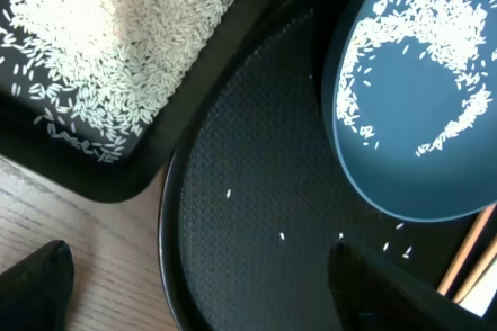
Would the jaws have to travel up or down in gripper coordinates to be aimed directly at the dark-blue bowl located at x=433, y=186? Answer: down
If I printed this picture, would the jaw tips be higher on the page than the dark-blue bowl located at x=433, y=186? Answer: no
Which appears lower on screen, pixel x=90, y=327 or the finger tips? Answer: pixel x=90, y=327
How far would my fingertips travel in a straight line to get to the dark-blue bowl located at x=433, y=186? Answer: 25 cm
